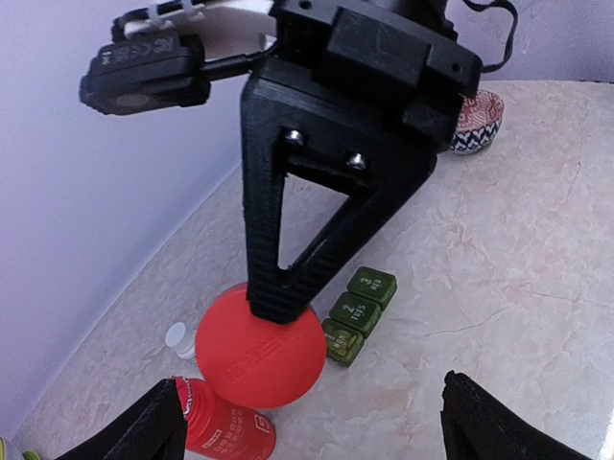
Relative to the white bottle at (179, 339), does the red cap at (259, 363) belong to the foreground or the background of the shot?
(A) the background
(B) the foreground
Answer: (B)
At a constant speed, which of the red cap at (259, 363) or the white bottle at (179, 339) would the camera reach sooner if heading straight for it?
(A) the red cap
(B) the white bottle
Answer: (A)
